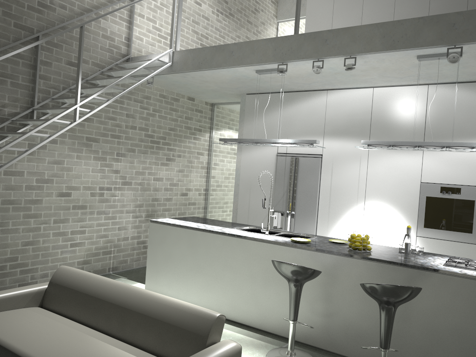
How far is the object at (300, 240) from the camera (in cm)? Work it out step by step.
Edge pixels: (290, 239), (311, 240)
Actual size ≈ 21.9 cm
Apparent size = √((311 − 290)² + (240 − 239)²) = 21 px
Focal length ≈ 410 px
Depth = focal length × actual size / apparent size = 410 × 21.9 / 21 = 427.6 cm
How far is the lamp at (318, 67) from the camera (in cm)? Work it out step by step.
Edge pixels: (318, 59), (318, 74)
Actual size ≈ 16.1 cm
Apparent size = 74 − 59 = 15 px
Depth = focal length × actual size / apparent size = 410 × 16.1 / 15 = 440.1 cm
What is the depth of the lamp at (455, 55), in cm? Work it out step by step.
Edge pixels: (454, 46), (454, 63)
Actual size ≈ 16.0 cm
Apparent size = 63 − 46 = 17 px
Depth = focal length × actual size / apparent size = 410 × 16.0 / 17 = 385.9 cm
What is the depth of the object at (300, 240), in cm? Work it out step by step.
Edge pixels: (290, 239), (310, 241)
Actual size ≈ 21.5 cm
Apparent size = √((310 − 290)² + (241 − 239)²) = 20 px
Depth = focal length × actual size / apparent size = 410 × 21.5 / 20 = 440.8 cm
